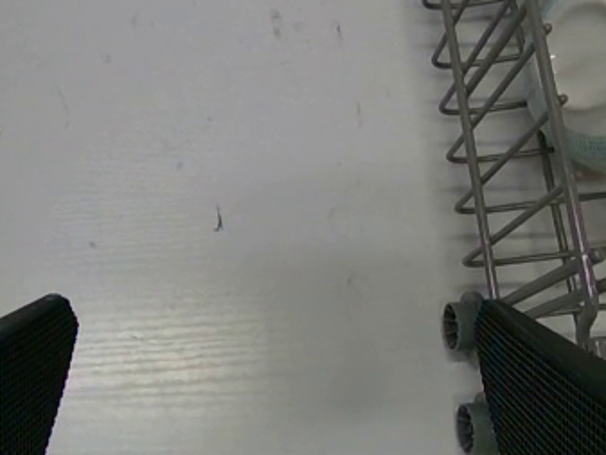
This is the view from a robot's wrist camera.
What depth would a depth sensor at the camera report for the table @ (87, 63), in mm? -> About 418 mm
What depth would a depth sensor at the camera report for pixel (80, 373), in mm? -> About 363 mm
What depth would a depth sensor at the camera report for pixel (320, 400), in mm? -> About 370 mm
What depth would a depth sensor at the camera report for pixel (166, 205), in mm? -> About 395 mm
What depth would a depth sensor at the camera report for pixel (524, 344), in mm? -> About 122 mm
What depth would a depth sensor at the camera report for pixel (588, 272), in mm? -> About 247 mm
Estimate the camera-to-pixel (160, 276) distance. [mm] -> About 383 mm
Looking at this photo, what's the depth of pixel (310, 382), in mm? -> About 373 mm
